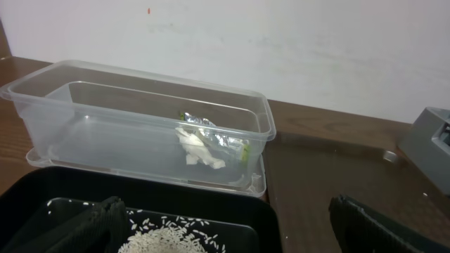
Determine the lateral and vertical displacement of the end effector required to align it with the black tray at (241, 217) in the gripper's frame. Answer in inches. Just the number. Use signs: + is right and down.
0.7, 5.7
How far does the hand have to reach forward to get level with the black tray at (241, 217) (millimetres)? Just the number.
126
